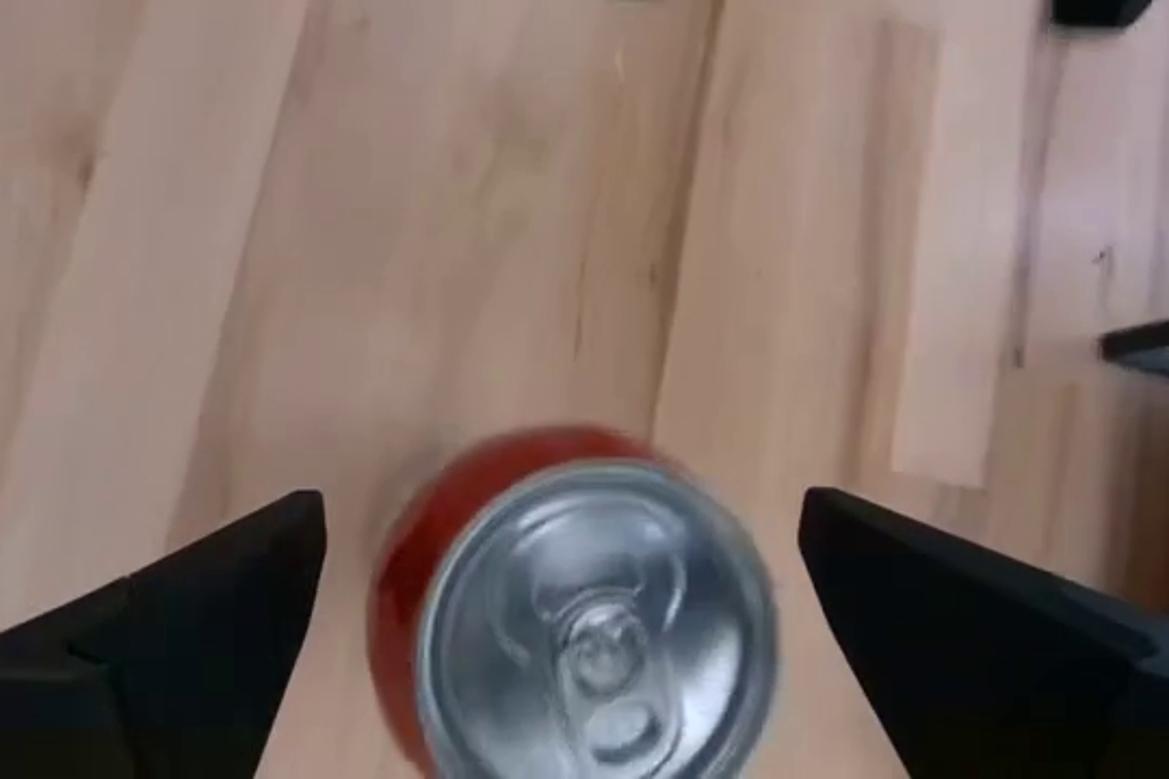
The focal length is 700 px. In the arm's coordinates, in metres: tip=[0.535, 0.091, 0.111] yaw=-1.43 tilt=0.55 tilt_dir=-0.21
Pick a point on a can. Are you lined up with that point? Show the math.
Can: at (570, 613)
Going straight down, the gripper lands at: (574, 513)
Error right in the image ≈ -0.004 m
Error up in the image ≈ -0.014 m
Image right, in the arm's axes = (cos(yaw), sin(yaw)) = (cos(-1.43), sin(-1.43)) = (0.140, -0.990)
Image up, in the arm's axes = (-sin(yaw), cos(yaw)) = (0.990, 0.140)
Move = error right · image right + error up · image up = -0.004 · (0.140, -0.990) + (-0.014) · (0.990, 0.140) = (-0.014, 0.002) m
Target = tip + move = (0.535, 0.091) + (-0.014, 0.002) = (0.521, 0.093) m
Distance to move = √((-0.014)² + 0.002²) = 0.014 m
Lined up (within 0.02 m)? 0.014 < 0.02, so yes
